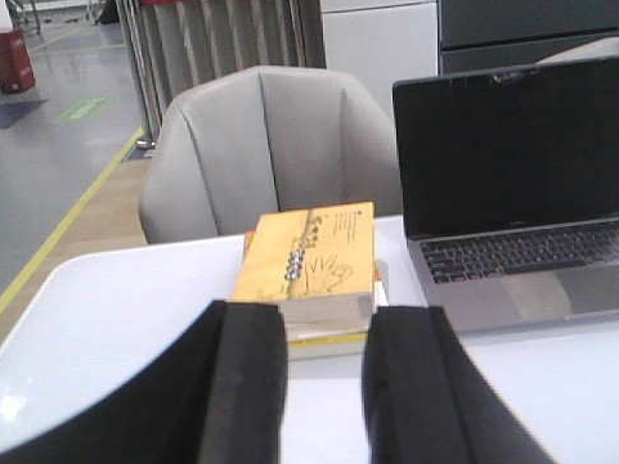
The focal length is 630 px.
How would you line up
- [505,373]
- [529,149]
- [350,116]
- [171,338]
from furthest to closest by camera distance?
[350,116] > [529,149] > [171,338] > [505,373]

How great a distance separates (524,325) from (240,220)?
63.5cm

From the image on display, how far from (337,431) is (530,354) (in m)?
0.201

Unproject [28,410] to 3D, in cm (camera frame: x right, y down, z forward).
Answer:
(-26.3, 16.7, 61.4)

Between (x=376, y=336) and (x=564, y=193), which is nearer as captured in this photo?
(x=376, y=336)

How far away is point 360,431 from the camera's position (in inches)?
21.32

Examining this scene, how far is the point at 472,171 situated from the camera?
2.594ft

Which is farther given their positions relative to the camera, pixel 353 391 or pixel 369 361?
pixel 353 391

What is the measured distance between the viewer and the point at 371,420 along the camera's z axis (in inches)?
3.59

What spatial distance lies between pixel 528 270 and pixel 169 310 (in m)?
0.416

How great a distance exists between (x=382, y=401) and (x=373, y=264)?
1.881 ft

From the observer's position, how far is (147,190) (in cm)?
104.7

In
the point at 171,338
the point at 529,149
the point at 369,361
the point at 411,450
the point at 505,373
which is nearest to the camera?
the point at 411,450

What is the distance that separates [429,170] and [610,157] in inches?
9.06

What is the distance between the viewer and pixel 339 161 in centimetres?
113.7

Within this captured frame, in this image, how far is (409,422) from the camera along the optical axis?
8.2 centimetres

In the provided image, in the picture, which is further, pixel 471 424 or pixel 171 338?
pixel 171 338

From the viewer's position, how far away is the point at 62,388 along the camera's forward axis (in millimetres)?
641

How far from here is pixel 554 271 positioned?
704 mm

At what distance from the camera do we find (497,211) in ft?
2.643

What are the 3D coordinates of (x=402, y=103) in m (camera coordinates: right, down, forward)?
(0.114, -0.158, 0.765)

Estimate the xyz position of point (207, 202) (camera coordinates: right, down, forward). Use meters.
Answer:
(-0.181, -0.053, 1.130)

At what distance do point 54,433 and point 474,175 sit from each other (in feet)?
2.504
